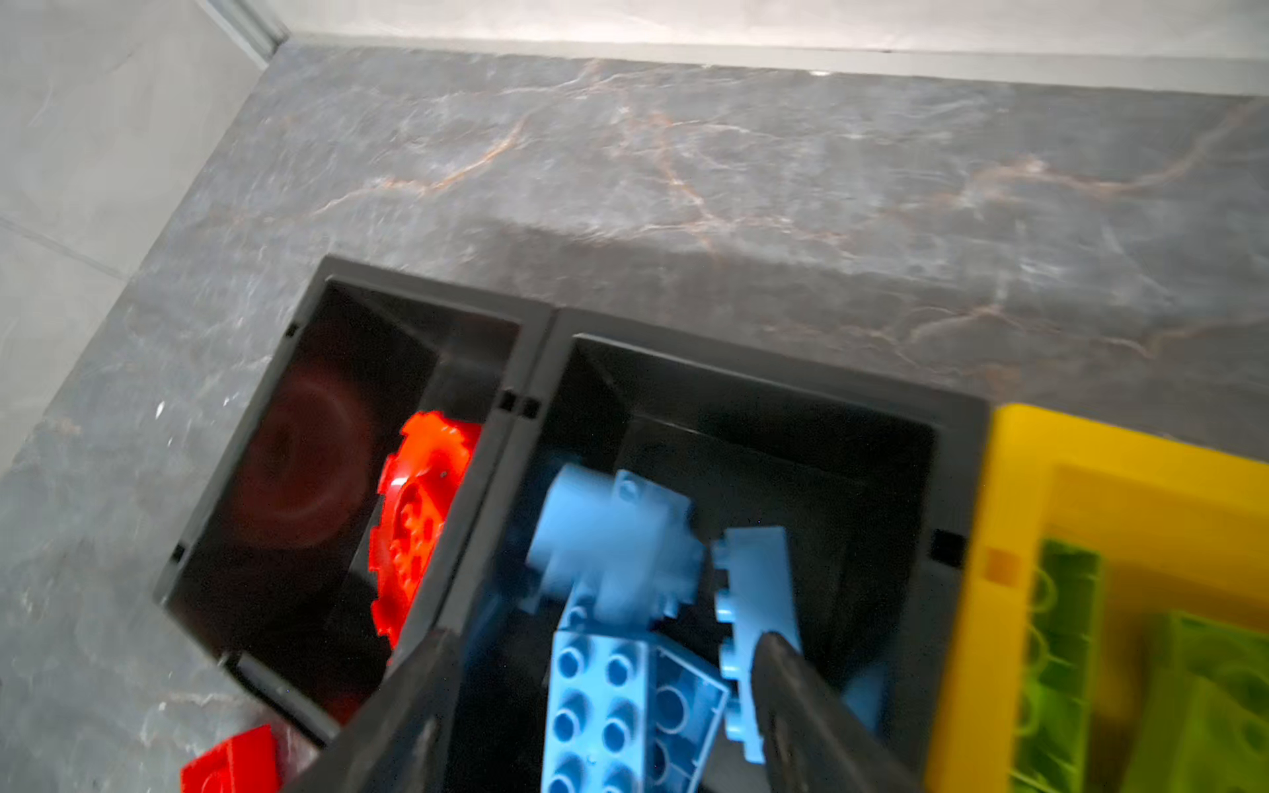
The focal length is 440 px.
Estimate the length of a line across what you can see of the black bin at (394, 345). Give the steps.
Real size ≈ 18.0 cm
Edge pixels: (250, 689), (456, 286)
Size in pixels = √((456 - 250)² + (689 - 286)²) = 453 px
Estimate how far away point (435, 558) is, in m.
0.135
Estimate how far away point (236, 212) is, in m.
0.379
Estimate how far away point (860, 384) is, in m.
0.112
